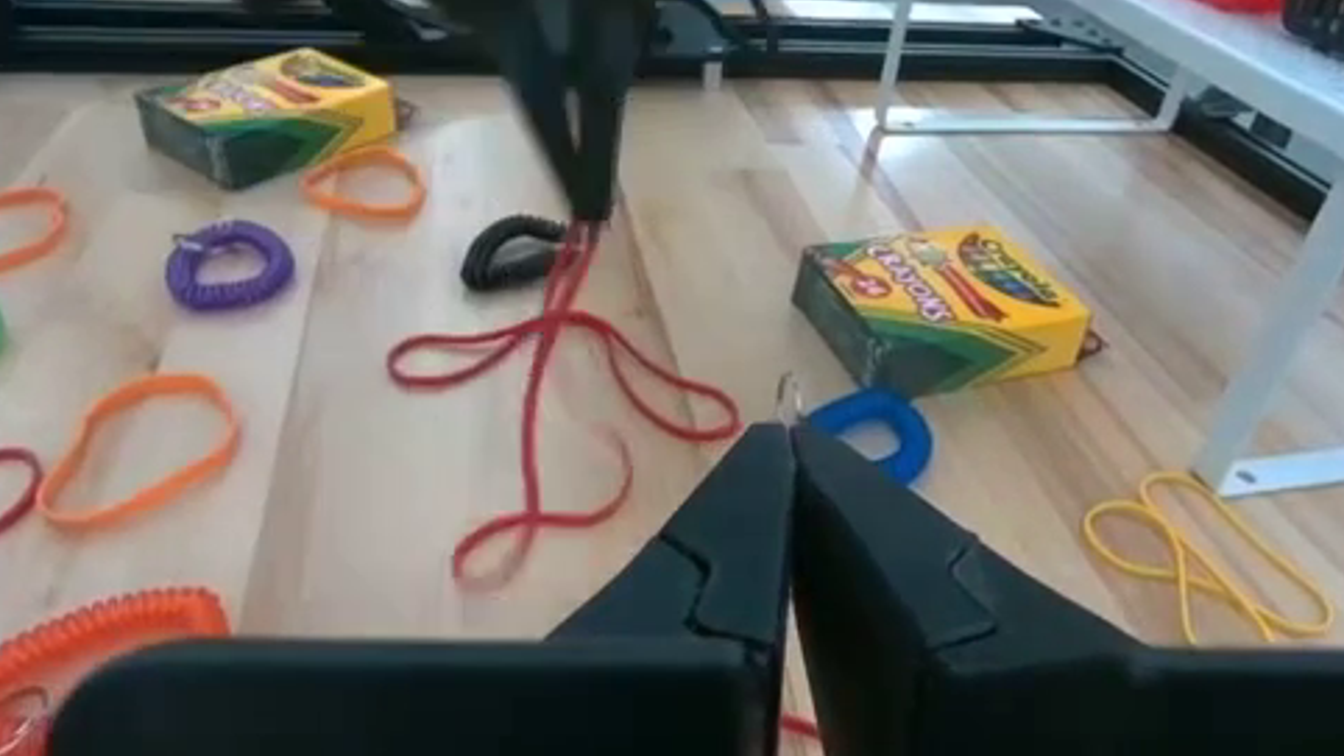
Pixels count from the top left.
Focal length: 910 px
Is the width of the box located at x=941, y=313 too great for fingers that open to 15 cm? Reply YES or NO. NO
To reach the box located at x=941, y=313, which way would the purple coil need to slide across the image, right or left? right
